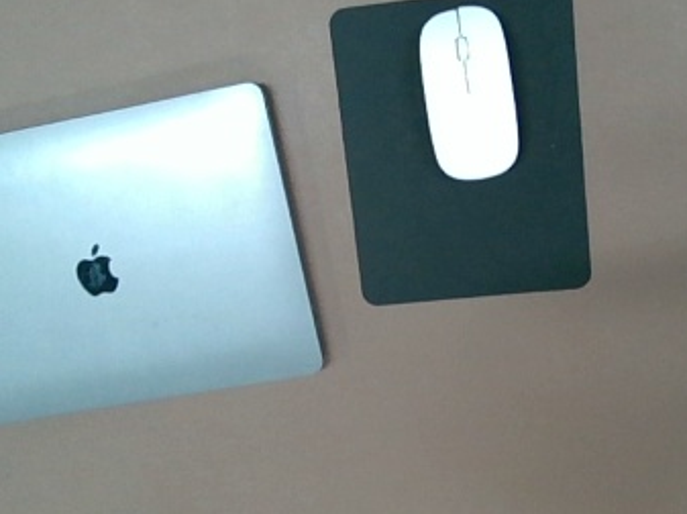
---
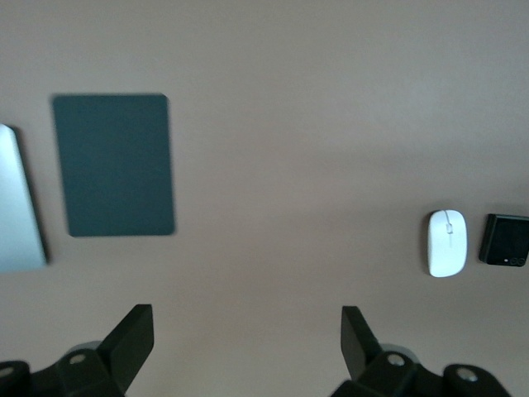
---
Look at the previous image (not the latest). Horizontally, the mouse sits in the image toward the right.
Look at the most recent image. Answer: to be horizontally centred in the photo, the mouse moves left.
